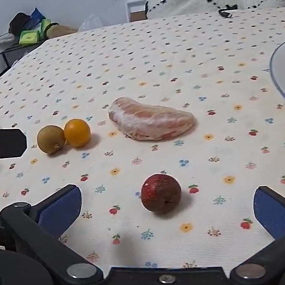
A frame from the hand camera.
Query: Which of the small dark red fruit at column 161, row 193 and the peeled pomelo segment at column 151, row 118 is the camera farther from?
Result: peeled pomelo segment
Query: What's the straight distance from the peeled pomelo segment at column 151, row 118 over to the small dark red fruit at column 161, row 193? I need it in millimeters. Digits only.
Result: 79
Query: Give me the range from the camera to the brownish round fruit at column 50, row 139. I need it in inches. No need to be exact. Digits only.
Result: 10
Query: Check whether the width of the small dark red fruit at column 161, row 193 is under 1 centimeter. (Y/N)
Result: N
